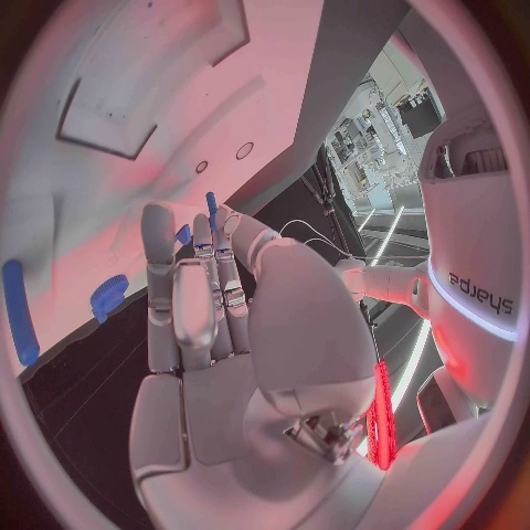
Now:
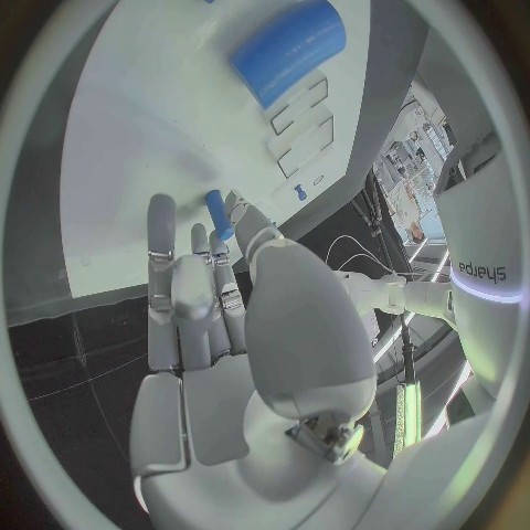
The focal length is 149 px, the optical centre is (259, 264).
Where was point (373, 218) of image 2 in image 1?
[326, 195]
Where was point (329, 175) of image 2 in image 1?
[266, 142]
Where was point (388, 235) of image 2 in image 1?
[341, 214]
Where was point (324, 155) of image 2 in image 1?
[246, 99]
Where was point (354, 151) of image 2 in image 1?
[307, 106]
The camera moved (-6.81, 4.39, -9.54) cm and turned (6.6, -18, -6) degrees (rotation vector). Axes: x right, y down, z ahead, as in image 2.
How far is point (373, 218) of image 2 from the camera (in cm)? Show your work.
Match in image 1: (326, 195)
Lens distortion: too large to triangulate
Depth ≈ 61.8 cm
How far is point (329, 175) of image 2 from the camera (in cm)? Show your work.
Match in image 1: (266, 142)
Lens distortion: too large to triangulate
Depth ≈ 26.1 cm
